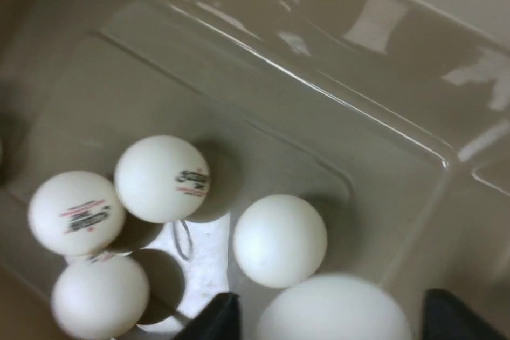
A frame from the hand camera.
<question>depth of the ball near (162, 169)
(Unit: cm) Number only.</question>
<answer>21.0</answer>
<question>Can I get the width of the ball near (162, 169), in cm? Number only.</question>
<answer>4.0</answer>
